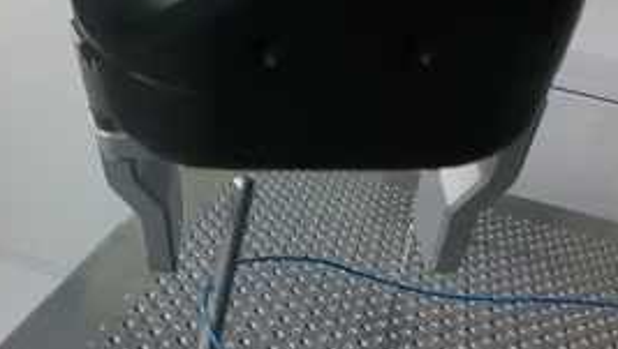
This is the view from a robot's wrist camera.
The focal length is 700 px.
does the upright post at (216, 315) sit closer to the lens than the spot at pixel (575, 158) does Yes
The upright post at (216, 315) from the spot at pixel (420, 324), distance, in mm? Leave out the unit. 219
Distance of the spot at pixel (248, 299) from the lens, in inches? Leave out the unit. 21.0
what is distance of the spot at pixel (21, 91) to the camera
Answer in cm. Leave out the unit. 141.7
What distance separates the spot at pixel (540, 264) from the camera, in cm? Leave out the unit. 69.0
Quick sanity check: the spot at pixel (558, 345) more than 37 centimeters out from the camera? Yes
